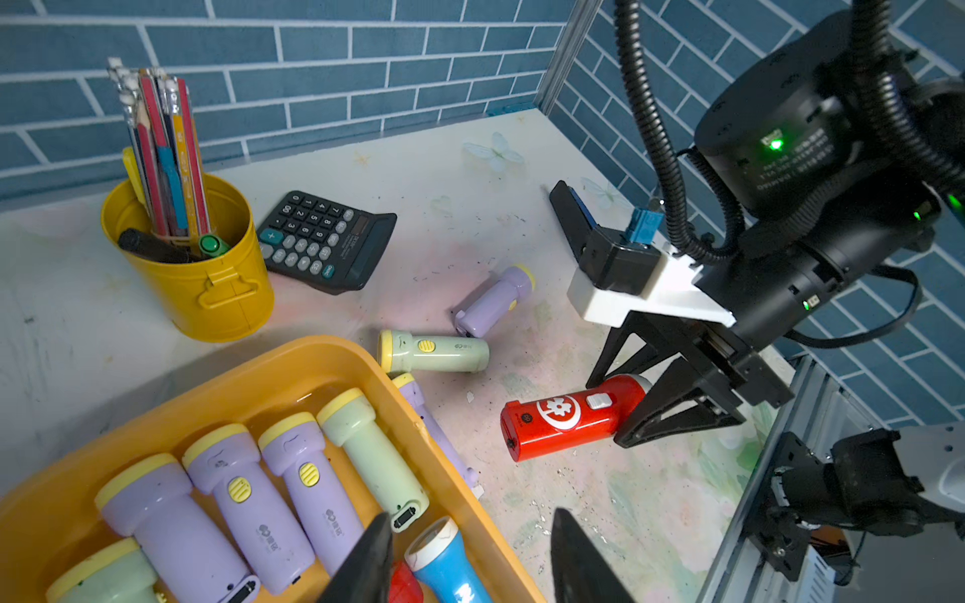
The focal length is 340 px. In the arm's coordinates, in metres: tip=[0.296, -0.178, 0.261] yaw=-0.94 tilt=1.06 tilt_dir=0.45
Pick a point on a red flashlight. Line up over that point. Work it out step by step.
Red flashlight: pixel (559, 418)
Spot straight below the gripper: (386, 538)
Error right in the image: about 0.094 m
Error up in the image: about 0.063 m
Image right, in the arm's axes = (cos(yaw), sin(yaw)) = (cos(-0.94), sin(-0.94)) = (0.590, -0.808)
Image up, in the arm's axes = (-sin(yaw), cos(yaw)) = (0.808, 0.590)
Move = error right * image right + error up * image up = 0.094 * (0.590, -0.808) + 0.063 * (0.808, 0.590) = (0.106, -0.039) m
Target = tip + move = (0.296, -0.178) + (0.106, -0.039) = (0.402, -0.217) m
Length of the move = sqrt(0.106^2 + (-0.039)^2) = 0.113 m
Already lined up (within 0.02 m)? 0.113 >= 0.02, so no
